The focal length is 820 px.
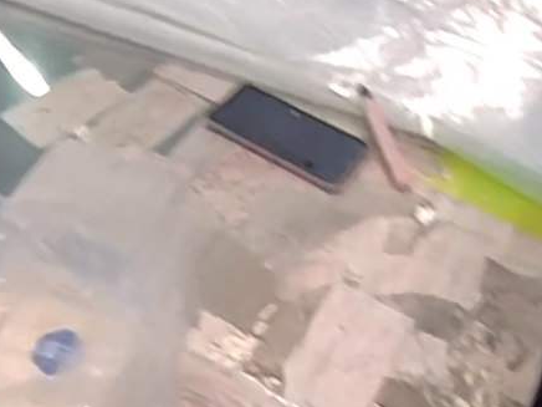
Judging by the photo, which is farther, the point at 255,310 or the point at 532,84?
the point at 532,84

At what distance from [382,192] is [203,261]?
0.198 meters

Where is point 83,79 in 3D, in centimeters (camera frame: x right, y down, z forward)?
(-21.0, -14.0, 89.7)

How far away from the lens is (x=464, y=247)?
783 mm

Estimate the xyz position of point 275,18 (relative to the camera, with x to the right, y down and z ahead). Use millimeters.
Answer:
(5, -222, 976)

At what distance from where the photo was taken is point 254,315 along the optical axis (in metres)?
0.717

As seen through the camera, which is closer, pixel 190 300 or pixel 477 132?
pixel 190 300

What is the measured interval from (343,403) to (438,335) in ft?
0.352

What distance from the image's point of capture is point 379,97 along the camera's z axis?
2.892 feet

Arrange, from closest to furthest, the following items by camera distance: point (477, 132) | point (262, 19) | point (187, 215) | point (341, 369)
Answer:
point (341, 369) < point (187, 215) < point (477, 132) < point (262, 19)

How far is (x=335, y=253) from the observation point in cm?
76.7

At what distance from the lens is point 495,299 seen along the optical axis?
75.2 cm

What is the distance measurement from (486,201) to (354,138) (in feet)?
0.470

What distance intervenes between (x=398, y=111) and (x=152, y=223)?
0.961 ft

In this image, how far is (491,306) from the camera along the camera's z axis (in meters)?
0.747

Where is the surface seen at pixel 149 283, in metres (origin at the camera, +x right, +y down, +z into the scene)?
(-0.107, 0.070, 0.720)

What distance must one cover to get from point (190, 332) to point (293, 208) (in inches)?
6.89

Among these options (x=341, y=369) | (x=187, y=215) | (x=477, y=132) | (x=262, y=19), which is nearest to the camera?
(x=341, y=369)

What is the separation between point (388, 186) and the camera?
821 mm

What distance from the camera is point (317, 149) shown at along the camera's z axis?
0.842m

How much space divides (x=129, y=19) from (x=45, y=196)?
276 mm

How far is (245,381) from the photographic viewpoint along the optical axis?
2.223 ft

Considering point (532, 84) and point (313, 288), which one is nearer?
point (313, 288)
